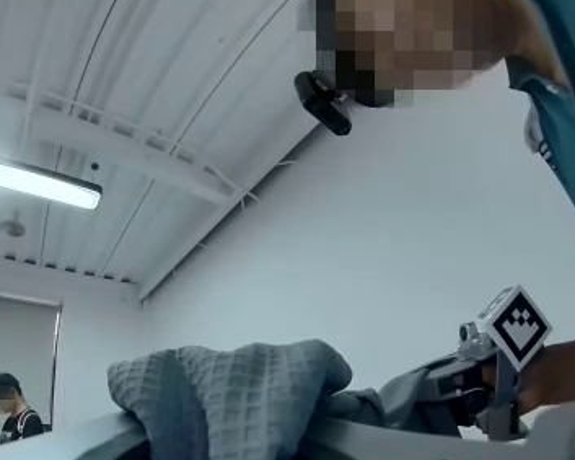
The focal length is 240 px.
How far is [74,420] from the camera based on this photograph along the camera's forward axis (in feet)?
4.27

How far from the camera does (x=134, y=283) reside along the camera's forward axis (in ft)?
8.70

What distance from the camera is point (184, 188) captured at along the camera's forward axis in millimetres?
1630

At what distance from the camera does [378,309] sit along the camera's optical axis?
1.21m

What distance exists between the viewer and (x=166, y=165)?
149.6 cm

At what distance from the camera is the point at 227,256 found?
1978 mm

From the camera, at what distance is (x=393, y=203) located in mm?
1326

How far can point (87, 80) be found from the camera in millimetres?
986

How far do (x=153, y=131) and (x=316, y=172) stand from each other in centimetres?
109.3

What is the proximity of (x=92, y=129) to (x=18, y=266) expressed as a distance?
2.01 meters

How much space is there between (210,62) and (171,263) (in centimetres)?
179.6

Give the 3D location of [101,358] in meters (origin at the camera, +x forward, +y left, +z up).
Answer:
(1.892, 1.930, -1.385)

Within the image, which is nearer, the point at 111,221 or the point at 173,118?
the point at 173,118

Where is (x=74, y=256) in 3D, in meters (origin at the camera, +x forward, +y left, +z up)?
(1.896, 2.175, -0.217)

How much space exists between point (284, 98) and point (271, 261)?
108.8cm

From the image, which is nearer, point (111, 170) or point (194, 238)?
point (111, 170)

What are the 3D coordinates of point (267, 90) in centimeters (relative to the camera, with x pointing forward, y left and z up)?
(152.9, 7.9, 88.8)

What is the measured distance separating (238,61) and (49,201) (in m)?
1.74

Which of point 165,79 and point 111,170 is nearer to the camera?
point 165,79

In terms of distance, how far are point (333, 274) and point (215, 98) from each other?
1.25m

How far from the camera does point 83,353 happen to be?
176.5 cm
